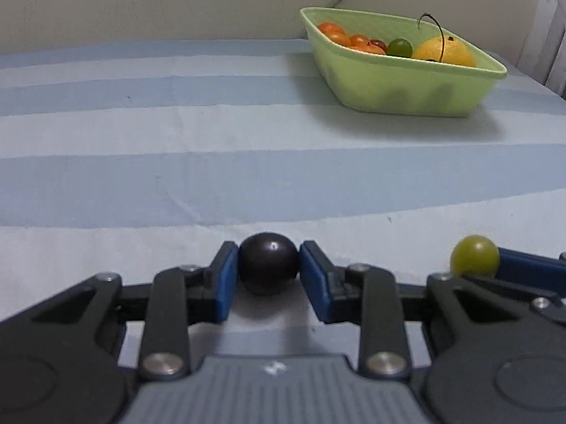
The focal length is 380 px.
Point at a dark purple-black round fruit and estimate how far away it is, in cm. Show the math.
Pixel: (266, 257)
Edges: (268, 232), (268, 295)
Apparent size = 295 - 232 = 63 px
Physical size ≈ 2.5 cm
Distance = focal length · physical size / apparent size = 380 · 2.5 / 63 = 15.1 cm
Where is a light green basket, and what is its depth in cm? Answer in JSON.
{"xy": [370, 83], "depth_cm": 26.9}
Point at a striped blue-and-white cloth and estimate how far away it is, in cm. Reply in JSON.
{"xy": [35, 172], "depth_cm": 20.0}
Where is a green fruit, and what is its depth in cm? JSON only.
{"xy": [474, 255], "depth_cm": 15.4}
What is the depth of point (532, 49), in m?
0.524
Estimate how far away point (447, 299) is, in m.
0.082
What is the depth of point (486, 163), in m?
0.252
